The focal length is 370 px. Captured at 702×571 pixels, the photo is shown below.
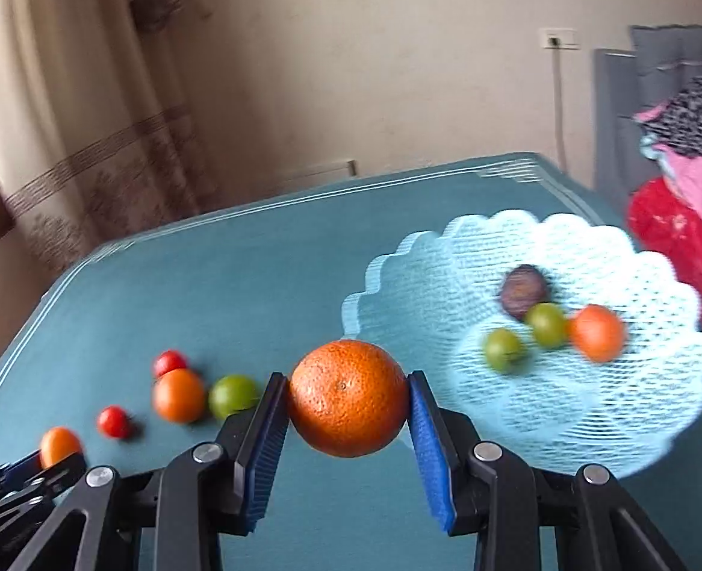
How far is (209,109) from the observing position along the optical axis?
1292 millimetres

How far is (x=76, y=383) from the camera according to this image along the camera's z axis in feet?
0.94

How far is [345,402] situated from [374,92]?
4.638 feet

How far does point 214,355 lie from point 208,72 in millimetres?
1350

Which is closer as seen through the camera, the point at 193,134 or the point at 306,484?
the point at 306,484

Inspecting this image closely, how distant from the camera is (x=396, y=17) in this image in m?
1.11

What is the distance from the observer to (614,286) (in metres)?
0.21

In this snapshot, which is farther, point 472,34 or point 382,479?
point 472,34

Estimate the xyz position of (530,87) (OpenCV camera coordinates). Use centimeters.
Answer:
(73.7, -81.2, 123.7)

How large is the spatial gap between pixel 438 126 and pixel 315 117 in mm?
487

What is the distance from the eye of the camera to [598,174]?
1369mm

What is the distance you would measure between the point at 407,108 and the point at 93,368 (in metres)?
1.36

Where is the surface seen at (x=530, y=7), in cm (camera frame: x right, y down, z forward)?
(71.5, -110.5, 103.5)

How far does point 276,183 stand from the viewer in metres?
1.49

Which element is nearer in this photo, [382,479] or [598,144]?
[382,479]

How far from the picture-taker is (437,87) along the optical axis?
1.27 metres

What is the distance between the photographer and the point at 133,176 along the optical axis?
861 mm

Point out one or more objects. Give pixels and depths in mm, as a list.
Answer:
- basket (621, 432): 145 mm
- orange (347, 397): 102 mm
